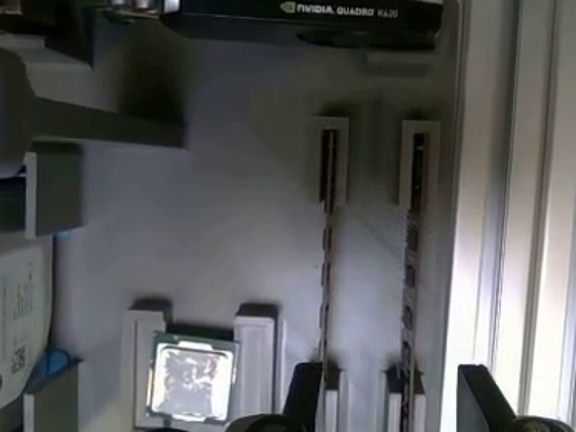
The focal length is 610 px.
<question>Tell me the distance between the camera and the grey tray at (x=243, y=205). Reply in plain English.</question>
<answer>The grey tray at (x=243, y=205) appears at a camera distance of 26.6 centimetres.</answer>
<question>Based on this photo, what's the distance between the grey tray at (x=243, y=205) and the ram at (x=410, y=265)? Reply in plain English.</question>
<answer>In the real scene, the grey tray at (x=243, y=205) and the ram at (x=410, y=265) are separated by 7.7 centimetres, point to point.</answer>
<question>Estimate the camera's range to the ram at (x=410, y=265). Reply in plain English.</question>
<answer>The photo places the ram at (x=410, y=265) at a depth of 26.1 centimetres.</answer>
